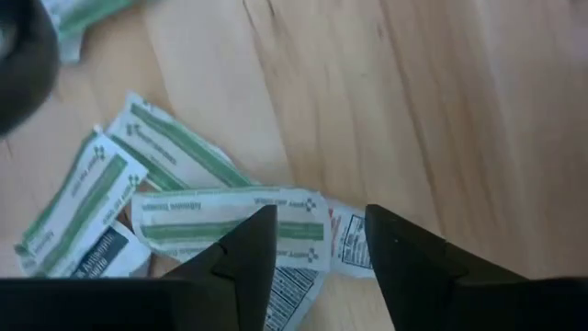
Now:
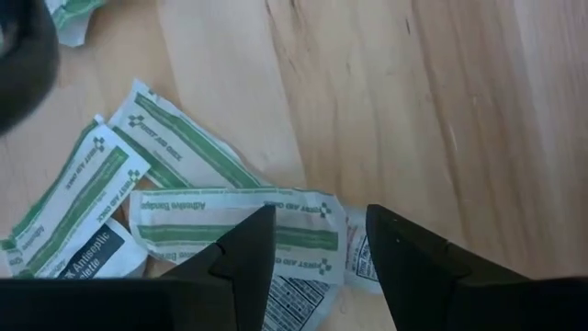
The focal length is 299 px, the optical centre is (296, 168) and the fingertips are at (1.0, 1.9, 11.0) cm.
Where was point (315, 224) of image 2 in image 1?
[301, 217]
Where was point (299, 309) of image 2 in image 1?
[291, 294]
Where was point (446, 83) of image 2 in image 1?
[417, 82]
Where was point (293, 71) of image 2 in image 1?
[276, 77]
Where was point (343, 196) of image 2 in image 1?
[326, 190]
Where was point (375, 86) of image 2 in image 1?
[351, 88]
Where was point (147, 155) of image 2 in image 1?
[145, 161]
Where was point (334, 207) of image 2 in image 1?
[319, 201]
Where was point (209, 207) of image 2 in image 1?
[205, 206]
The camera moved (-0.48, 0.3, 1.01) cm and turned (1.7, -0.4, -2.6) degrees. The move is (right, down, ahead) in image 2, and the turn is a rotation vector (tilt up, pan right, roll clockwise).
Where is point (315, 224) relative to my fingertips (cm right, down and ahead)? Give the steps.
Match in image 1: (301, 217)
Lens distortion: small
Corrected for the turn = (301, 217) rotated by (-1.7, 0.4, 2.6) degrees = (301, 226)
Parallax in x = 301 - 315 = -14 px
Pixels from centre = 301 - 296 = 5 px
Depth = (focal length * move right - pixels from centre * move ahead) / parallax = (299 * (-0.48) - 5 * 1.01) / (-14) = (-143.52 - 5.05) / (-14) = -148.57 / (-14) = 10.6 cm
Right of the camera = (x - centre x) * depth / focal length = (315 - 296) * 10.6 / 299 = 0.7 cm
Down from the camera = (y - centre y) * depth / focal length = (224 - 168) * 10.6 / 299 = 2.0 cm
Offset = (right, down, depth) - fingertips = (0.7, 2.0, 10.6) - (1.0, 1.9, 11.0) = (-0.3, 0.1, -0.4) cm
Would closing now pinch that exact spot? yes
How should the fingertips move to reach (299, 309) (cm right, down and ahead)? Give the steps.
Match in image 1: (291, 294)
Lens distortion: small
Corrected for the turn = (291, 294) rotated by (-1.7, 0.4, 2.6) degrees = (287, 304)
Parallax in x = 287 - 299 = -12 px
Pixels from centre = 287 - 296 = -9 px
Depth = (focal length * move right - pixels from centre * move ahead) / parallax = (299 * (-0.48) - (-9) * 1.01) / (-12) = (-143.52 - (-9.09)) / (-12) = -134.43 / (-12) = 11.2 cm
Right of the camera = (x - centre x) * depth / focal length = (299 - 296) * 11.2 / 299 = 0.1 cm
Down from the camera = (y - centre y) * depth / focal length = (309 - 168) * 11.2 / 299 = 5.3 cm
Offset = (right, down, depth) - fingertips = (0.1, 5.3, 11.2) - (1.0, 1.9, 11.0) = (-0.9, 3.4, 0.2) cm
Would closing now pinch that exact spot? no
